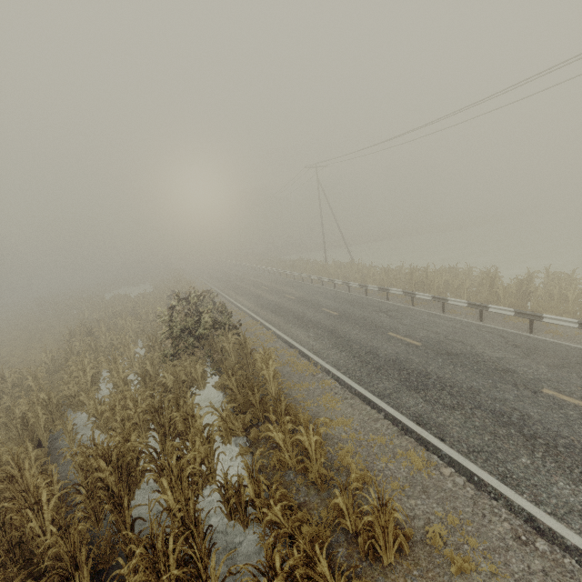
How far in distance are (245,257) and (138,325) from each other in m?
35.0

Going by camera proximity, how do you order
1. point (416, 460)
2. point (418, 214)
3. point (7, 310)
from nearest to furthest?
point (416, 460) < point (7, 310) < point (418, 214)

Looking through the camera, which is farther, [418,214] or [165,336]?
[418,214]

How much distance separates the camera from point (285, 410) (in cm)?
820

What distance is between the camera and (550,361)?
9.16 m

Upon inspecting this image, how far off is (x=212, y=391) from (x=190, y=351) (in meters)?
2.53

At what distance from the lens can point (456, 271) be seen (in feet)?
62.4

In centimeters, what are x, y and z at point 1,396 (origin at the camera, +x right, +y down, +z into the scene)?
(-1170, 428, 1176)

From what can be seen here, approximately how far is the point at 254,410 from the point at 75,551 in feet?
16.6

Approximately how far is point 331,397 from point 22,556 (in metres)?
7.85

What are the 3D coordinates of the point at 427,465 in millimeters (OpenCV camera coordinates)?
(3022, 3845, 6426)

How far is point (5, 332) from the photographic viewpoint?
27.4 m

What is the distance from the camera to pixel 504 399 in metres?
7.77

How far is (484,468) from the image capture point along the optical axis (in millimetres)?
6012

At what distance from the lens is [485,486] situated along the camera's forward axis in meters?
5.71

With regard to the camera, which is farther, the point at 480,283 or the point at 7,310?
the point at 7,310

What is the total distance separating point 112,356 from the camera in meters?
12.8

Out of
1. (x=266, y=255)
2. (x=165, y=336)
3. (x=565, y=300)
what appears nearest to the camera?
(x=165, y=336)

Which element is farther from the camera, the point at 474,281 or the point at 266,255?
the point at 266,255

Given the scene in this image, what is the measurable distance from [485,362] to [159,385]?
11.4m

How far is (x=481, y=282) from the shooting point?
684 inches
